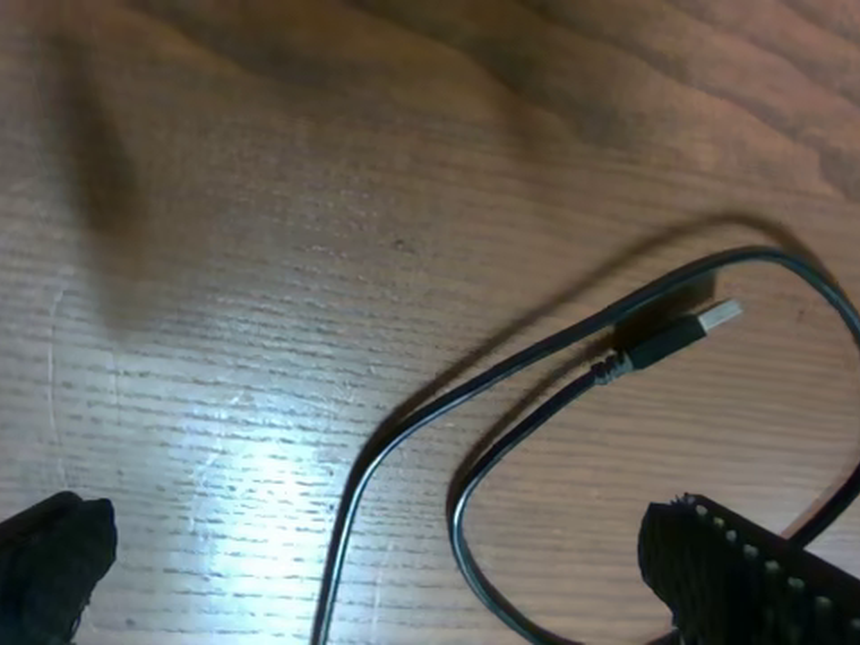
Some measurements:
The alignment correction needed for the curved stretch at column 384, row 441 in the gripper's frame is 1 millimeter to the right and 30 millimeters down.
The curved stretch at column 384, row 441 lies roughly 69 millimeters from the fingertips.
